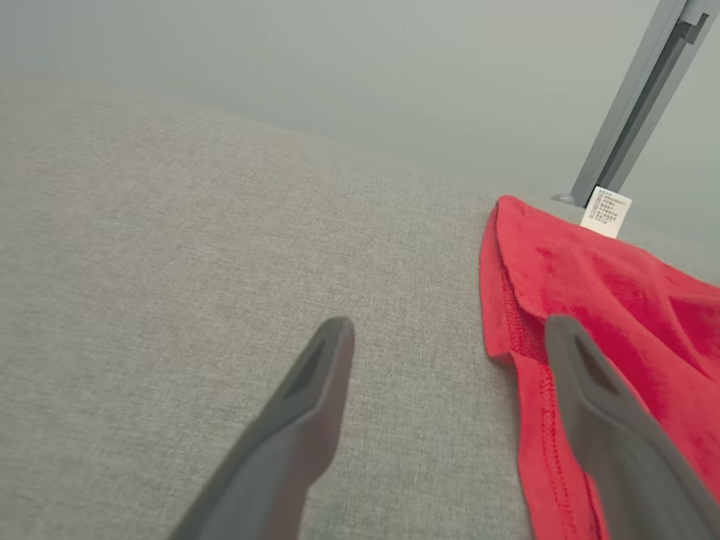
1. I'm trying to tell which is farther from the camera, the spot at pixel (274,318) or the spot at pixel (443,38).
the spot at pixel (443,38)
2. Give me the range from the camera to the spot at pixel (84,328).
19.4 cm
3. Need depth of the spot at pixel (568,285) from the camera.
23.1 cm
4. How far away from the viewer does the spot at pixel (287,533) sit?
7.1 cm
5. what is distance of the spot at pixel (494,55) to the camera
58.0 cm
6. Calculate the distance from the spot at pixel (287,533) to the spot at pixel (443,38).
61.2 cm
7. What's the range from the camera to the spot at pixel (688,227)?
65.2 cm
